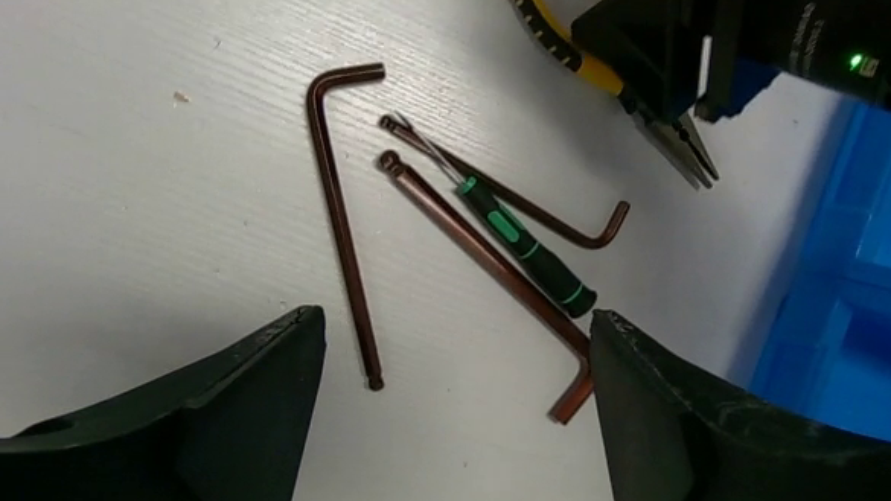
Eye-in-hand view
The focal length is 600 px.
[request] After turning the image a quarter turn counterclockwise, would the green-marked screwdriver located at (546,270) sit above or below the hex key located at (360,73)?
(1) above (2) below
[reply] 1
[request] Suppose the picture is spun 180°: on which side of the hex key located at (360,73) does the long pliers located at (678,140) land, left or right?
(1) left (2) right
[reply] 1
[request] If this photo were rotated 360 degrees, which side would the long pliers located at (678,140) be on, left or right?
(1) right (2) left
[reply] 1
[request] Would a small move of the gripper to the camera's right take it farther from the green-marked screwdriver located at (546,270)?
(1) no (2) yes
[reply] 1
